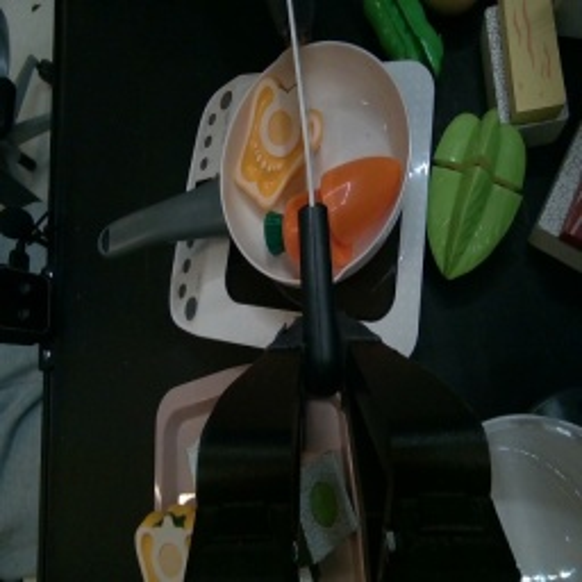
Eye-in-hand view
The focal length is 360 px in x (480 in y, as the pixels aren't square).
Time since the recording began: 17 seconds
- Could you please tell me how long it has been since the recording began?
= 17 seconds
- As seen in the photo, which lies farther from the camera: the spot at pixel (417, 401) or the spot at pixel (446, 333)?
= spot at pixel (446, 333)
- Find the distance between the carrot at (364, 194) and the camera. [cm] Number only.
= 19.6
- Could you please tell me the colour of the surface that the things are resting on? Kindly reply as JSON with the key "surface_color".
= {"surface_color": "black"}
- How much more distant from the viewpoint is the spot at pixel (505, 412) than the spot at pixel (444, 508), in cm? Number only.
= 13.8
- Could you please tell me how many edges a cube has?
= A cube has twelve edges.
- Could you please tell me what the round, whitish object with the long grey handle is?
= A toy frying pan
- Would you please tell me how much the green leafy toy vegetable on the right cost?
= I can't tell from the photo.
